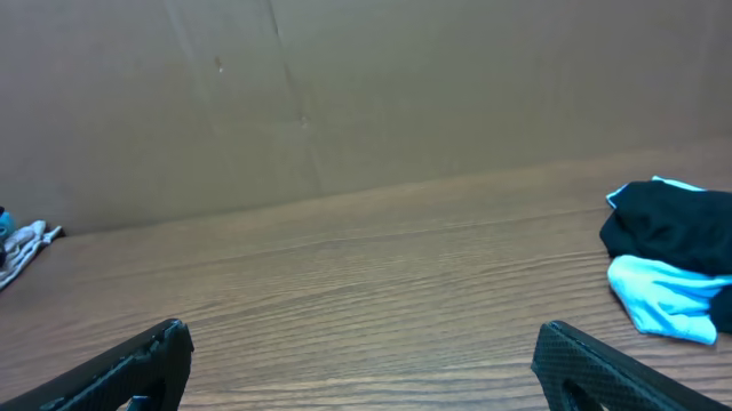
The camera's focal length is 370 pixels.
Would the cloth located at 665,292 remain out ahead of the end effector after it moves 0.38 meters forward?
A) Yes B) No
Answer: B)
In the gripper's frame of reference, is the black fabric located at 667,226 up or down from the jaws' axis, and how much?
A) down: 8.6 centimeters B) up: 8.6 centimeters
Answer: A)
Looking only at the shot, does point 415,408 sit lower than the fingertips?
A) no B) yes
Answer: B)
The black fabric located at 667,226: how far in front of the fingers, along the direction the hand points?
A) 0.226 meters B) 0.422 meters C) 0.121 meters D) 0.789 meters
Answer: A)
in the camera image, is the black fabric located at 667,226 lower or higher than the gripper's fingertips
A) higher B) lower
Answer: A)
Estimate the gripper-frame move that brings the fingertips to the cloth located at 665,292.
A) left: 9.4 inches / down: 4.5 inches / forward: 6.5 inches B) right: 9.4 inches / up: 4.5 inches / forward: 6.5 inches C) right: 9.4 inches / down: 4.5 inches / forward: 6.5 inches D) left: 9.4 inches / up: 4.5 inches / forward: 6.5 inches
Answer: C)
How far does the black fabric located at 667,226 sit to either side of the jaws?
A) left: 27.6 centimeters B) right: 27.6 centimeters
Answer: B)
